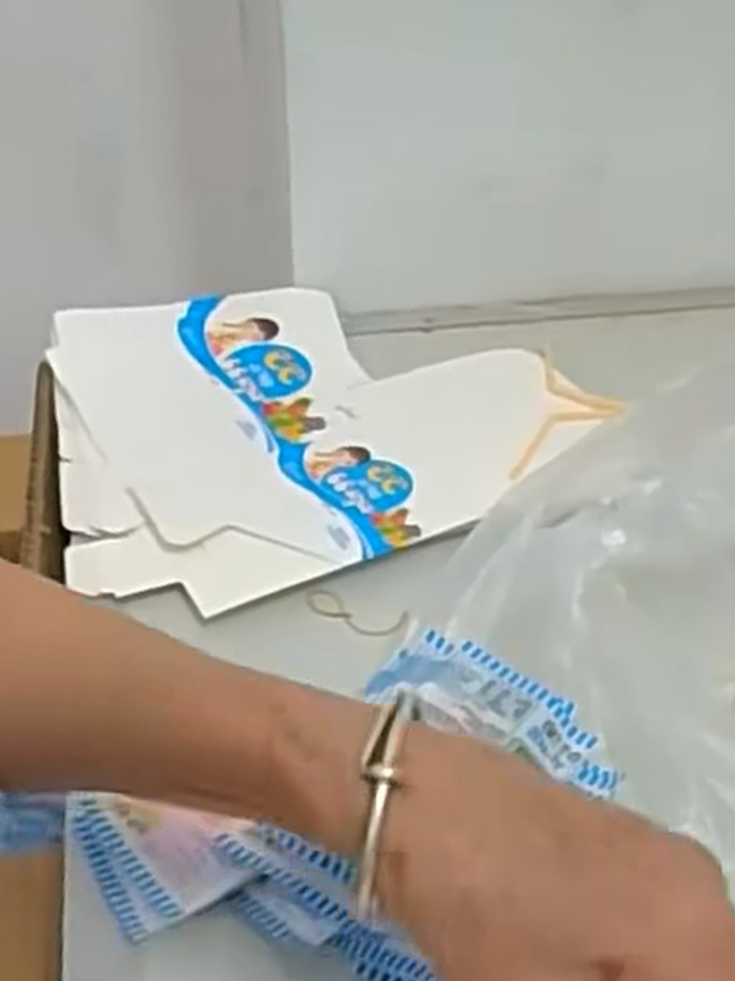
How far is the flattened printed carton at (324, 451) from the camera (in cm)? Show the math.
Edge pixels: (59, 465), (613, 409)
True size ≈ 30.6 cm
Size in pixels = √((613 - 59)² + (465 - 409)²) = 557 px
Focal length ≈ 1210 px
Distance from the camera = focal length × true size / size in pixels = 1210 × 30.6 / 557 = 66.5 cm
